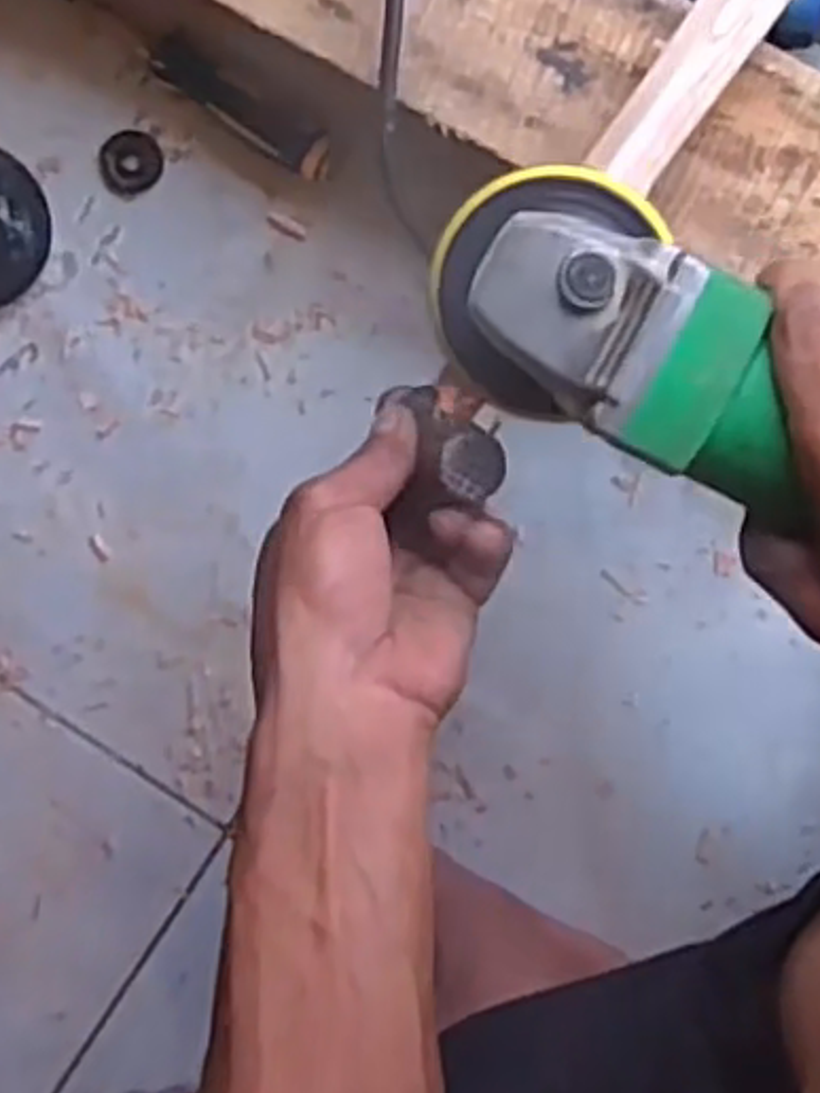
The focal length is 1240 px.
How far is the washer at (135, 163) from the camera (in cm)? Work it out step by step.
Opposite edges: (130, 129), (130, 198)
Physical size ≈ 3.4 cm
Size in the image = 198 − 129 = 69 px
Distance = focal length × physical size / size in the image = 1240 × 3.4 / 69 = 61.1 cm
